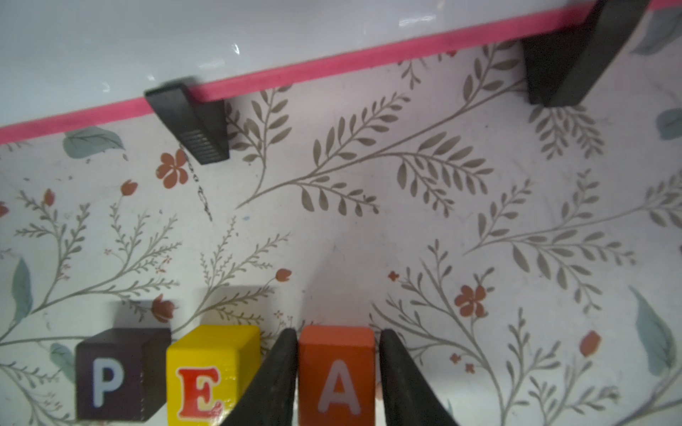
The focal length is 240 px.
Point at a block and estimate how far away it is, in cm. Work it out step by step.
Position in the image: (335, 349)
Edge pixels: (299, 375), (375, 376)
Span in pixels = sqrt((375 - 299)**2 + (376 - 375)**2) = 76 px
Physical span ~ 2.8 cm
Depth = focal length * physical span / span in pixels = 240 * 2.8 / 76 = 8.8 cm
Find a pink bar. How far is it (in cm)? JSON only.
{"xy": [548, 21], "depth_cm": 7.8}
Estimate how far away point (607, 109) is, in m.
0.097
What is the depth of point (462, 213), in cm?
10.1
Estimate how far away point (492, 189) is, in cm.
10.0
